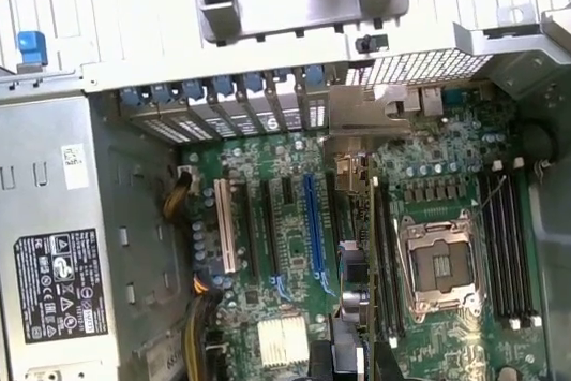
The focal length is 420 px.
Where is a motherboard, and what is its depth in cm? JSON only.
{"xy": [271, 228], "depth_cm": 39.6}
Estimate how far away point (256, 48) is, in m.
0.249
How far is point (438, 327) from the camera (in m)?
0.400
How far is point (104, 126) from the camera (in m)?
0.268
